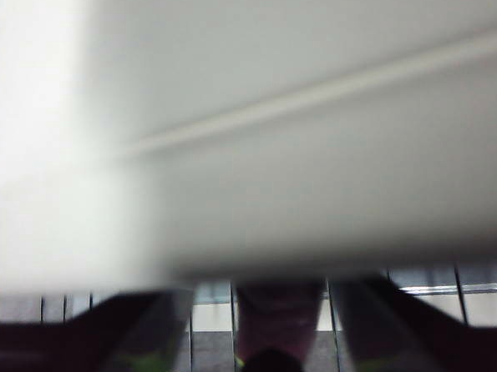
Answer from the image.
- whats the distance gripper tips -> the purple eggplant at (276,326)
In metres, please. Format: JSON
- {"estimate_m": 0.050}
